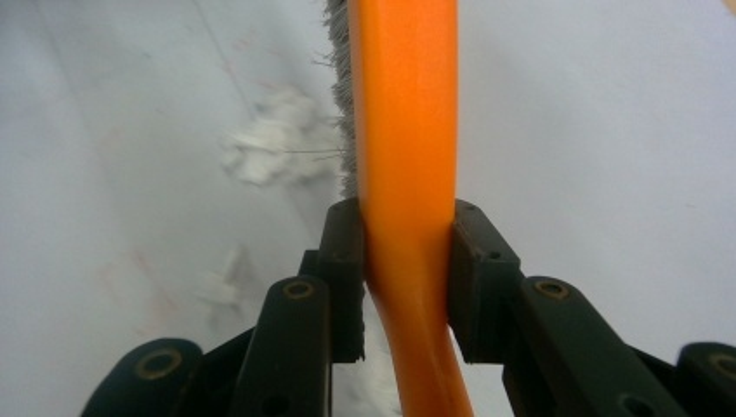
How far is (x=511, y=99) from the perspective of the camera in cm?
22.6

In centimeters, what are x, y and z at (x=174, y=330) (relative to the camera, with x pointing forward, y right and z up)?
(20.4, -10.5, -6.7)

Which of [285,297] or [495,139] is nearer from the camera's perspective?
[285,297]

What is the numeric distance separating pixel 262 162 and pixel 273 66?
0.205 feet

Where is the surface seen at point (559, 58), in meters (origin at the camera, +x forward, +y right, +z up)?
(0.232, 0.119, 0.093)

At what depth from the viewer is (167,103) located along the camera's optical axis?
0.230 metres

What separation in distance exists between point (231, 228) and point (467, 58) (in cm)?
17.5

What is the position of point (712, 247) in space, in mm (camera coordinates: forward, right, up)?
(209, 192, -22)

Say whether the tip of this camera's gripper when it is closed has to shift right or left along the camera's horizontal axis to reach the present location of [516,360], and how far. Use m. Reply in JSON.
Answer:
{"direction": "right", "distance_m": 0.020}

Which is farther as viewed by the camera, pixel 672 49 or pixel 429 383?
pixel 672 49

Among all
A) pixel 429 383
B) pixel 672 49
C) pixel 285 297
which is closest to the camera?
pixel 285 297

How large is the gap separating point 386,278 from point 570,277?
158 millimetres

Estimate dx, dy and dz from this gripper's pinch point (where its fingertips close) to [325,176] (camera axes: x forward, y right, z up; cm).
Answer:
(10.8, -3.3, 2.5)

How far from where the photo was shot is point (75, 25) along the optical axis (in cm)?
24.1

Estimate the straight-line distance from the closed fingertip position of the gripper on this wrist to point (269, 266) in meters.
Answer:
0.119

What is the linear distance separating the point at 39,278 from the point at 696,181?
1.242 ft

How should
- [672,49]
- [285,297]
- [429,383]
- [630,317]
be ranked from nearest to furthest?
[285,297], [429,383], [630,317], [672,49]

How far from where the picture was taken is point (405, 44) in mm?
80

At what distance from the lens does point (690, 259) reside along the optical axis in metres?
0.208

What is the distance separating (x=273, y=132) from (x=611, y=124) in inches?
7.94

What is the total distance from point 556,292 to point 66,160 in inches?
10.52

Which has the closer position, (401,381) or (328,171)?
(401,381)

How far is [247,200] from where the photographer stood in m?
0.218

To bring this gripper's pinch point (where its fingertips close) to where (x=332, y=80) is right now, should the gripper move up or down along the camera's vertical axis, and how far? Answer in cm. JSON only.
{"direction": "up", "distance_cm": 8.5}

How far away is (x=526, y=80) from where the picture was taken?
0.229 m

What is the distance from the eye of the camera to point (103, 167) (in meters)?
0.222

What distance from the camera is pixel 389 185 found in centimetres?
8.7
